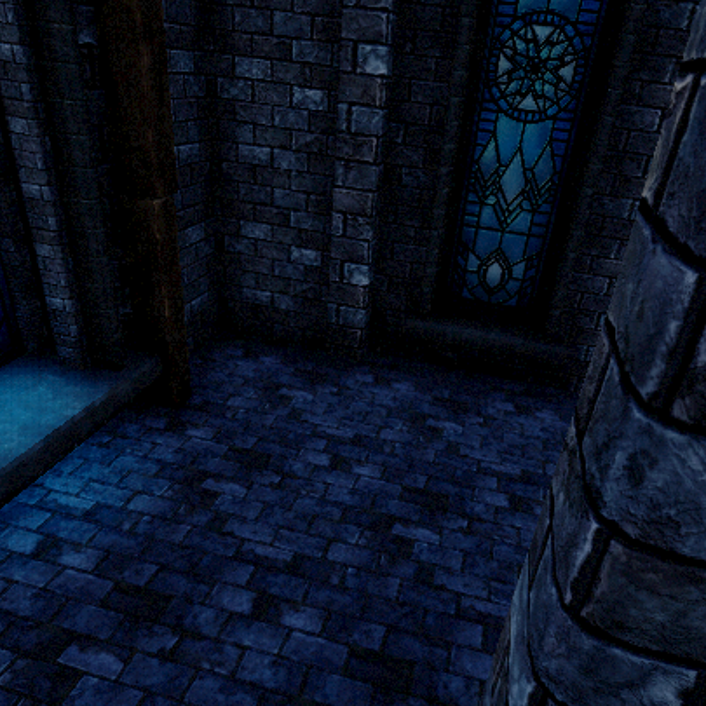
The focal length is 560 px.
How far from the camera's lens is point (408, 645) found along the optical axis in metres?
3.15

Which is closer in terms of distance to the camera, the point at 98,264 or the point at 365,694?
the point at 365,694

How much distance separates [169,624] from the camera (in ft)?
10.6

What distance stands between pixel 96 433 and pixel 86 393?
73 cm

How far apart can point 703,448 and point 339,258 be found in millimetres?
5332

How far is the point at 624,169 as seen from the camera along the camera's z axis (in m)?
5.01

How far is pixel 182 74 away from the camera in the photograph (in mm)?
5154

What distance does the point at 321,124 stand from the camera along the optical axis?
544 cm

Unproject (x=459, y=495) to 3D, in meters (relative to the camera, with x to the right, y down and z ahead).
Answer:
(0.86, 1.15, 4.36)

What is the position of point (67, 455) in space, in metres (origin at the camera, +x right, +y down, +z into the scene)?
(-2.24, 0.83, 4.53)

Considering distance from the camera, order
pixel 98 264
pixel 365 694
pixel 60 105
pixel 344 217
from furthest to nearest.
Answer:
pixel 344 217 → pixel 98 264 → pixel 60 105 → pixel 365 694

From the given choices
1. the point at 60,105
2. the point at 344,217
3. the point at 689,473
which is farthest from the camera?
the point at 344,217

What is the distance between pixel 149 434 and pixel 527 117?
4.48 metres

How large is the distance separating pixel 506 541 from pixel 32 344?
152 inches

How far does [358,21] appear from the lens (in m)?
4.94

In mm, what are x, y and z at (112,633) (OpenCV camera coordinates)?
(-1346, 1591, 3155)

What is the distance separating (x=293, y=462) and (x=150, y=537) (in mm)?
1242

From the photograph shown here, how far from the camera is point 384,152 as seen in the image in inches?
218

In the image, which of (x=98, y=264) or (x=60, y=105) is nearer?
(x=60, y=105)

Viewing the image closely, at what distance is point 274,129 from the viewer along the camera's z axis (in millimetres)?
5594

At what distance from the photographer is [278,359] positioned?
20.4 feet

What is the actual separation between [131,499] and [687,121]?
4.20 m

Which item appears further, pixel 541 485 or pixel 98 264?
pixel 541 485
